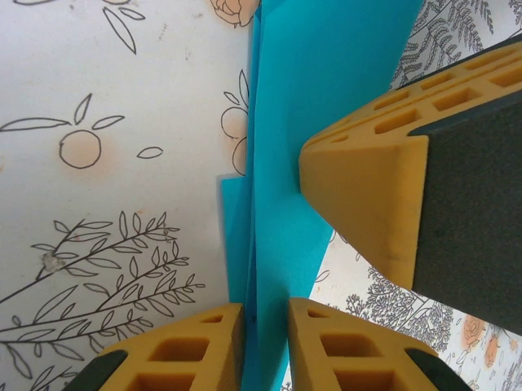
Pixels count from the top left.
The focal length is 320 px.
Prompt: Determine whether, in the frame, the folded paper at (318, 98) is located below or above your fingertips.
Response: above

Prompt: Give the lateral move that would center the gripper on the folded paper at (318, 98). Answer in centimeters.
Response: right 1.6

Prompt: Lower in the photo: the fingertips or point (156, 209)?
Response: the fingertips

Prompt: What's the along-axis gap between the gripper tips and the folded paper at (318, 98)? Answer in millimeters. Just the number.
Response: 30

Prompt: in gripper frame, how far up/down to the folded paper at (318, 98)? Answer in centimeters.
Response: up 5.7

